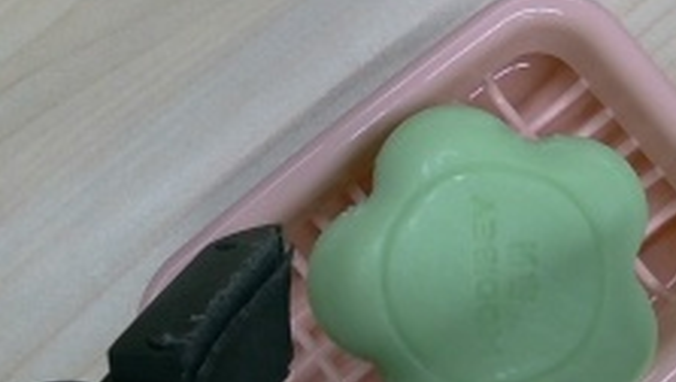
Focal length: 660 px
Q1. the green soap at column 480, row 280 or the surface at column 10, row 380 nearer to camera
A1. the green soap at column 480, row 280

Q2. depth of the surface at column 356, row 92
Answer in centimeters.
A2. 17.2 centimeters

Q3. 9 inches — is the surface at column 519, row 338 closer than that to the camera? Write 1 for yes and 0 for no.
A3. 1

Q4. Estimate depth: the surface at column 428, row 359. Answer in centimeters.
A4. 11.0 centimeters

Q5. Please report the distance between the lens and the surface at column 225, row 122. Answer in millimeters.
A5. 175 millimeters

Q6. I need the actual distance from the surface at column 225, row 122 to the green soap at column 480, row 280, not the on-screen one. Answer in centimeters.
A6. 9.0 centimeters

